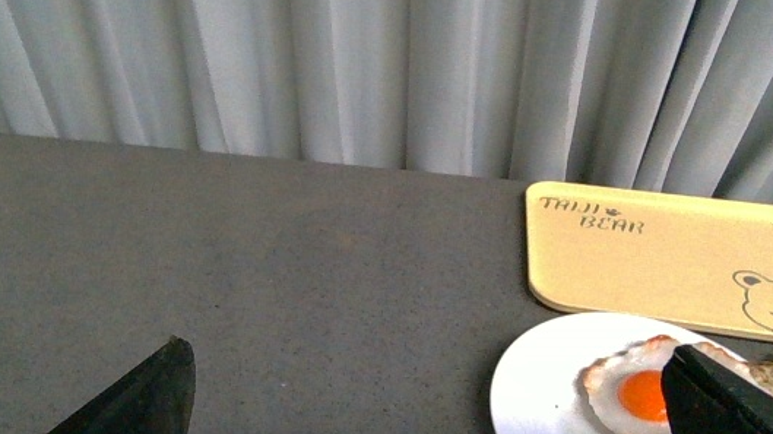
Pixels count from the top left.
Camera view: the plate near (548, 421) left or right of the gripper?
1) left
2) right
2
Report the depth value at the plate near (548, 421).
1) 71.4 cm
2) 38.7 cm
2
